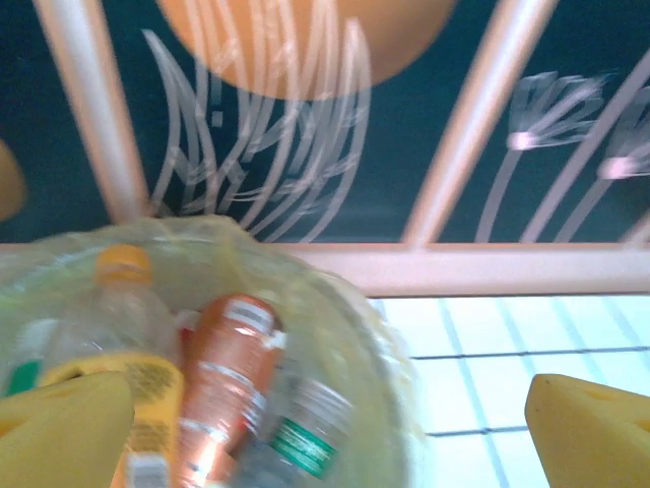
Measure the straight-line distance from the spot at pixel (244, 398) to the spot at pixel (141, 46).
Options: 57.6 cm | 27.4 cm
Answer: 27.4 cm
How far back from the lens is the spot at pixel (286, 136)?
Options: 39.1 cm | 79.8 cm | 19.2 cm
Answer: 39.1 cm
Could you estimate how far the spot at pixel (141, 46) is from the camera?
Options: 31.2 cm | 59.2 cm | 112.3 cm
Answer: 31.2 cm
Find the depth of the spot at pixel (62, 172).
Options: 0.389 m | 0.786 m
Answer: 0.389 m
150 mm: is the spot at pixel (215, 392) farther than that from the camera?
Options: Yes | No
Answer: Yes
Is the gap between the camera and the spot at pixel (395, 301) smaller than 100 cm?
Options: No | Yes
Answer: Yes
